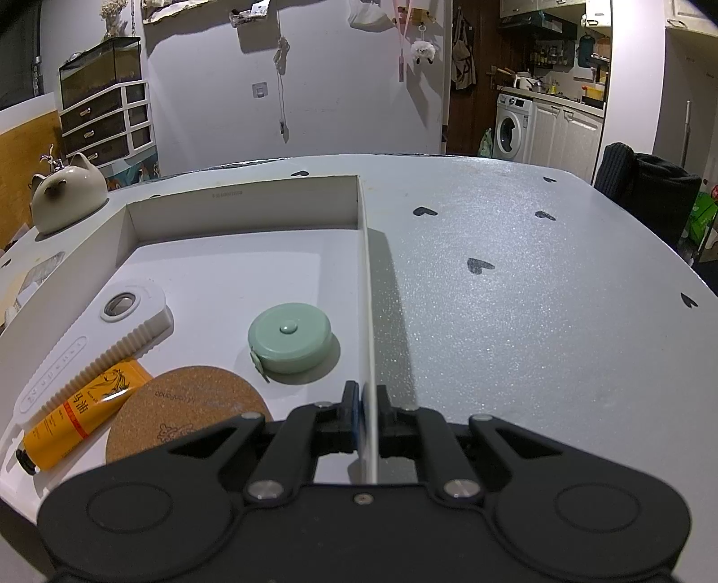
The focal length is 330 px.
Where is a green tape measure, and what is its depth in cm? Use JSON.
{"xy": [291, 337], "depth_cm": 19.1}
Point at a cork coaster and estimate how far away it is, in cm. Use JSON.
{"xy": [180, 417], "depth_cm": 15.1}
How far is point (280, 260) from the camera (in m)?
0.28
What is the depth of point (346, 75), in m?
0.99
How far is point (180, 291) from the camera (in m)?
0.25
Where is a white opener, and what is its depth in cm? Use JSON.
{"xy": [90, 332], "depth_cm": 18.6}
